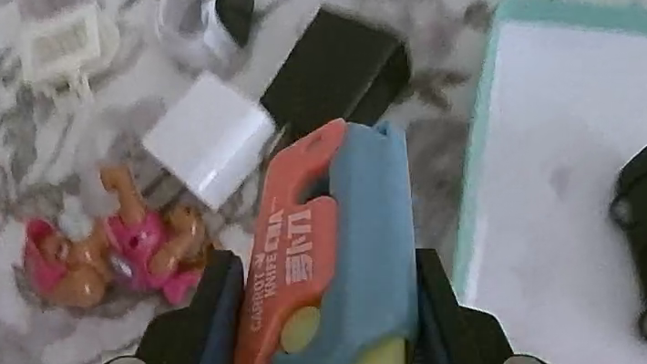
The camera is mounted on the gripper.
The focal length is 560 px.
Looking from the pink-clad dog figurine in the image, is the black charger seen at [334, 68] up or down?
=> Up.
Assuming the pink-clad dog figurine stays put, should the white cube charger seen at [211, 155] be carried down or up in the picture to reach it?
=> Down.
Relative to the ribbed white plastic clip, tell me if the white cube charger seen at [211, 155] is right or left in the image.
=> Right.
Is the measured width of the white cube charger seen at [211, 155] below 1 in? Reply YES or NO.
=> NO.
